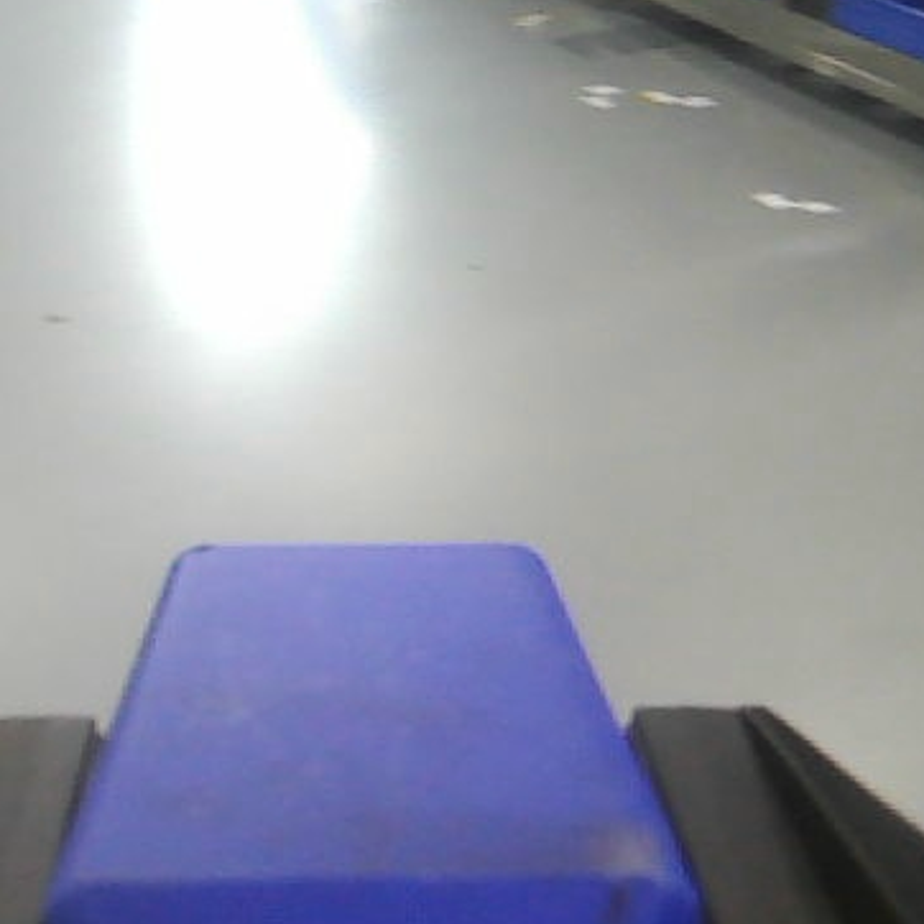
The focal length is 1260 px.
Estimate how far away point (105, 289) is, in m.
1.999
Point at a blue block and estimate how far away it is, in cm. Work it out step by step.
Position in the image: (373, 871)
Edge pixels: (75, 827), (670, 827)
Apparent size = 670 - 75 = 595 px
Real size ≈ 4.0 cm
Distance from the camera = focal length × real size / apparent size = 1260 × 4.0 / 595 = 8.5 cm
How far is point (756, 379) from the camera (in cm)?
201.4
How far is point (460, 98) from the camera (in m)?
2.838
